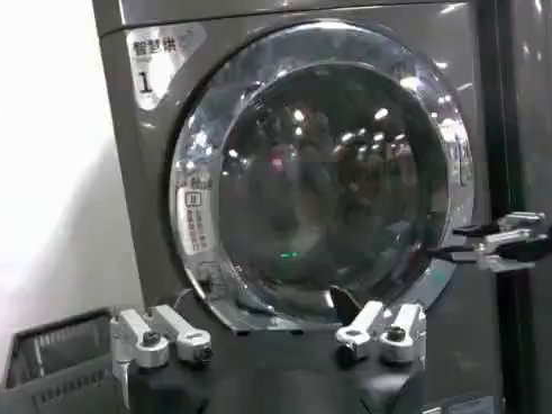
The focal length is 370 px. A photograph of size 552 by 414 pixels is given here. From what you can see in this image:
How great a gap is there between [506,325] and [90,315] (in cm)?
119.0

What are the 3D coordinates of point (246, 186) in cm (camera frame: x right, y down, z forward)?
(-5.2, -3.6, 65.1)

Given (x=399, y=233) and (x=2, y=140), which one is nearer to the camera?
(x=399, y=233)

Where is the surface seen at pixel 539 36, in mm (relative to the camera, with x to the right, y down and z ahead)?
(497, -323, 745)

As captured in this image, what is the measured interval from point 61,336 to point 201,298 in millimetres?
861

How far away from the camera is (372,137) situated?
0.696 metres

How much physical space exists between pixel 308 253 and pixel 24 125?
1.104m

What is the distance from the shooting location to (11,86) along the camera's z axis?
3.859ft

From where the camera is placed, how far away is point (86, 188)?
127.9 cm

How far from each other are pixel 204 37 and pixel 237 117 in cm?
13.3

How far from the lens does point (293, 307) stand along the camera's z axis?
0.638 metres

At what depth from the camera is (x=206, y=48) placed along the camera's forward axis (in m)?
0.574

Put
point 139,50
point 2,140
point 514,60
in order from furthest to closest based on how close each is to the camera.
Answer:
point 2,140, point 514,60, point 139,50

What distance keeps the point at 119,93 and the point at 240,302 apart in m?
0.385

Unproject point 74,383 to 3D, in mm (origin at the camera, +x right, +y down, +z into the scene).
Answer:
(-477, 417, 835)

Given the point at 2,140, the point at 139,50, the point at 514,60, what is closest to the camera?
the point at 139,50

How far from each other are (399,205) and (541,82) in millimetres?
367

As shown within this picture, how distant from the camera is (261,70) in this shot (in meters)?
0.587

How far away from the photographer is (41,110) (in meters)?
1.214

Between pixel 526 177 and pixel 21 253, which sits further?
pixel 21 253

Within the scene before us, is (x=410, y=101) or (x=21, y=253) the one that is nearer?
(x=410, y=101)

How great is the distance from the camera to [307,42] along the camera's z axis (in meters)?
0.597

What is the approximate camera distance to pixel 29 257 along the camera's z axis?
1.209 meters
